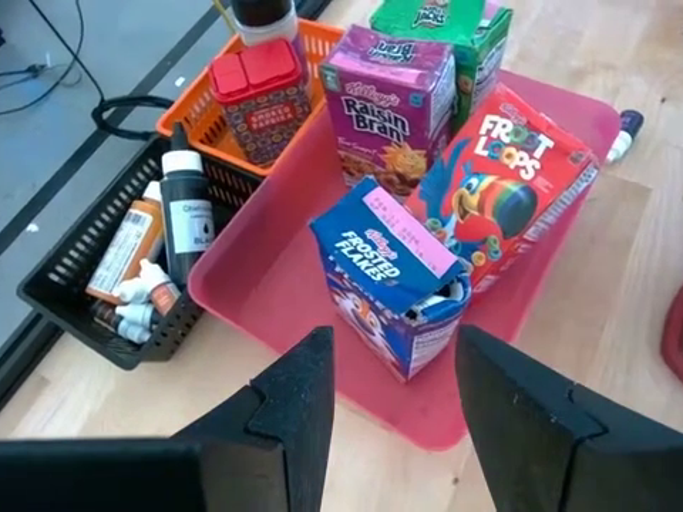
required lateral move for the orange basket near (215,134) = left
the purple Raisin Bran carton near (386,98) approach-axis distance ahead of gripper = 18.8 centimetres
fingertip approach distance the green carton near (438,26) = 21.3 centimetres
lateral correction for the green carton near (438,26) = right
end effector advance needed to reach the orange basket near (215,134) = 31.7 centimetres
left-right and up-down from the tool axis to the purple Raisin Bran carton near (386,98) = right: 1.1 centimetres and up: 5.3 centimetres
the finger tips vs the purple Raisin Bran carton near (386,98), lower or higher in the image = lower
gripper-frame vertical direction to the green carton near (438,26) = up
